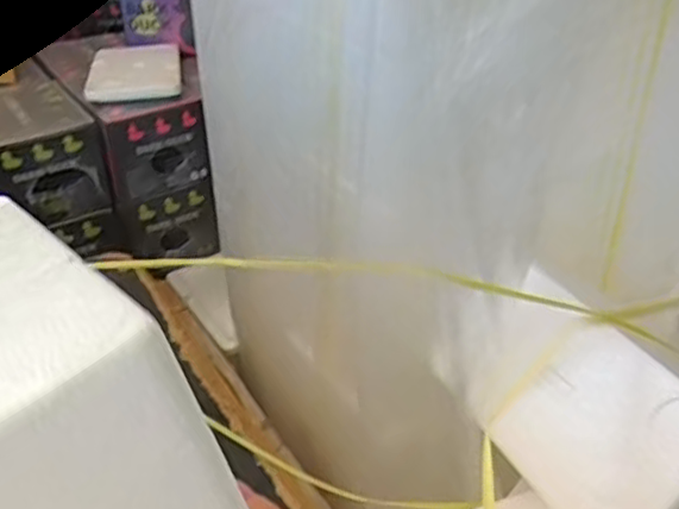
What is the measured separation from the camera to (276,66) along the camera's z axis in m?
0.718

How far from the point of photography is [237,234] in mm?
981

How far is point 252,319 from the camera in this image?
1.021 m

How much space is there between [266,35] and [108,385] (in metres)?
0.586

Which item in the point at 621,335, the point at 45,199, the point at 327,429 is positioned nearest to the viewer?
the point at 621,335

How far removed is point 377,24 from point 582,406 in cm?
30.8

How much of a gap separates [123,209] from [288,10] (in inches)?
27.14

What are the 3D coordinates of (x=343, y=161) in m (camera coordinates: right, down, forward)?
(0.003, -0.085, 0.662)

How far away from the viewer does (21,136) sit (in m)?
1.124

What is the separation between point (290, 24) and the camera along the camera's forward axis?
676 millimetres

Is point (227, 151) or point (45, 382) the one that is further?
point (227, 151)

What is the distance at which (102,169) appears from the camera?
1214 mm

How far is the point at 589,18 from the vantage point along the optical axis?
1.398ft

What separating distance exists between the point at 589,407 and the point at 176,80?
99.0 centimetres

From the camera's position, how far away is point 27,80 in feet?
4.351

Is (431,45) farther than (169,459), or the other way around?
(431,45)

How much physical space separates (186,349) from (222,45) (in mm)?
357

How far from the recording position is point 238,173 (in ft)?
2.946

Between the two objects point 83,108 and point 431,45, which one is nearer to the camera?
point 431,45

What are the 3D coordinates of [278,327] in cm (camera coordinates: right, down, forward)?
(-7.9, 9.5, 94.5)

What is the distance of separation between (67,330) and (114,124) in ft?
3.420

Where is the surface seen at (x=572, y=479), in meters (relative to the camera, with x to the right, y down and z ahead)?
(0.155, 0.150, 0.481)

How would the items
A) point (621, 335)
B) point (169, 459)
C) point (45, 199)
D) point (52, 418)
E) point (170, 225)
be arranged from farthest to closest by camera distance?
1. point (170, 225)
2. point (45, 199)
3. point (621, 335)
4. point (169, 459)
5. point (52, 418)
